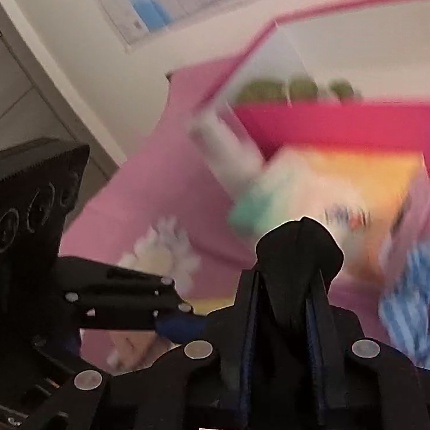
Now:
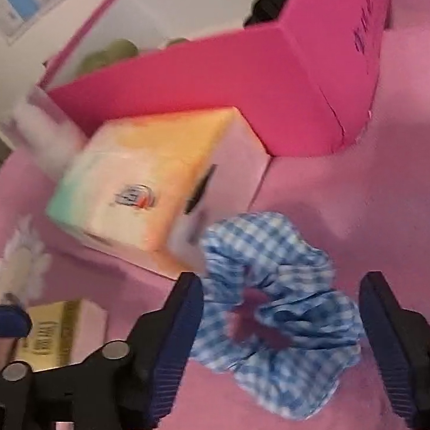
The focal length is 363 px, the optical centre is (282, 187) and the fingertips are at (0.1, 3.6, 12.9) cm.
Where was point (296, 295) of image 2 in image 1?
out of view
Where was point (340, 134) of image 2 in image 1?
out of view
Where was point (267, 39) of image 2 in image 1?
out of view
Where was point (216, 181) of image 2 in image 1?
[409, 212]
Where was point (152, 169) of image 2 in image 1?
[358, 196]
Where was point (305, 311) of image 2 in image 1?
out of view
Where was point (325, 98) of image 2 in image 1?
out of view
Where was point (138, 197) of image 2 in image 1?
[351, 218]
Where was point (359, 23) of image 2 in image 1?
out of view
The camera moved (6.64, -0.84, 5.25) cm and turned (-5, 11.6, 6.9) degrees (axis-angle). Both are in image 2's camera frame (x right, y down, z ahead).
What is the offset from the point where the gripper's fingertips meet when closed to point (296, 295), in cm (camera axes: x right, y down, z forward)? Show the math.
In image 1: out of view, so can't triangulate
Depth ≈ 12.9 cm
Right of the camera ≈ 0.5 cm
Down from the camera ≈ 4.0 cm
Offset = (right, down, depth) - fingertips = (0.5, 4.0, 12.9) - (0.1, 3.6, 12.9) = (0.4, 0.4, 0.0) cm
Between the fingers? yes
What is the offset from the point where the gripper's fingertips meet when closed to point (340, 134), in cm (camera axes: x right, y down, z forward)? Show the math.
In image 1: out of view, so can't triangulate
Depth ≈ 18.6 cm
Right of the camera = (x - centre x) * depth / focal length = (340 - 282) * 18.6 / 363 = 3.0 cm
Down from the camera = (y - centre y) * depth / focal length = (134 - 187) * 18.6 / 363 = -2.7 cm
Offset = (right, down, depth) - fingertips = (3.0, -2.7, 18.6) - (0.1, 3.6, 12.9) = (2.9, -6.3, 5.7) cm
Between the fingers? no
